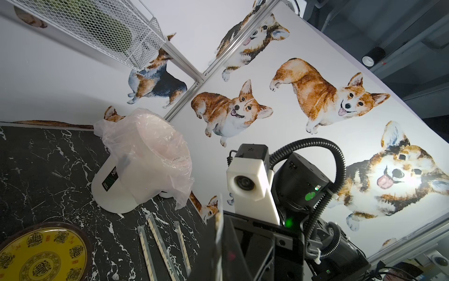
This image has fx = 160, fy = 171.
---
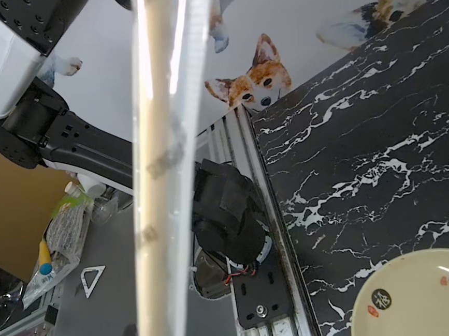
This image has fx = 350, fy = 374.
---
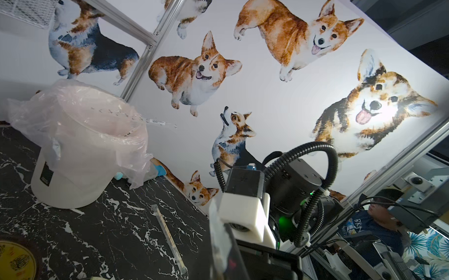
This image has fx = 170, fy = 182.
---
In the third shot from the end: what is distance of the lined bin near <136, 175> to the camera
0.371 m
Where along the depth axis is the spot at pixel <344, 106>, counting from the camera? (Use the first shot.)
0.656 m
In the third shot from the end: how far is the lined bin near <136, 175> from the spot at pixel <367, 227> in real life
0.840 m
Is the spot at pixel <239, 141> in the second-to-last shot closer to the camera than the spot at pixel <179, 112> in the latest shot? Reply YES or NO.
YES
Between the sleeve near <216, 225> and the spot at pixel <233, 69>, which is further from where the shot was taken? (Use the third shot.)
the spot at pixel <233, 69>
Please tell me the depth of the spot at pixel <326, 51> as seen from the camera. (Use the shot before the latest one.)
0.685 m
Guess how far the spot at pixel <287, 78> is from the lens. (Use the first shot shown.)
0.734 m
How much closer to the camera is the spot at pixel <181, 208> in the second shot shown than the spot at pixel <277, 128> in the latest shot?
0.627 m
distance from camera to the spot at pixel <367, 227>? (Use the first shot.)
0.607 m
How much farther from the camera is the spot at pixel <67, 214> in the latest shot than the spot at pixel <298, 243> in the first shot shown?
0.318 m
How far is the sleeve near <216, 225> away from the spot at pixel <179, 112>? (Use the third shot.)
0.732 m
